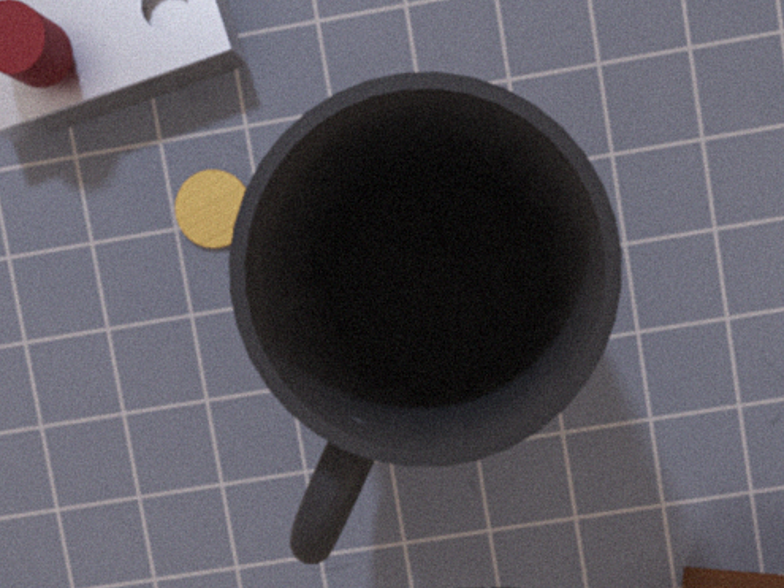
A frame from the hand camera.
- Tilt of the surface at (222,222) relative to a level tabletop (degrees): 0°
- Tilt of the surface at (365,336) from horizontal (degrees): 0°
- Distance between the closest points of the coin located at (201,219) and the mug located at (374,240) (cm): 2.2 cm
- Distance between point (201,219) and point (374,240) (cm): 5.2 cm
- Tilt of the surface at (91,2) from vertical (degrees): 90°
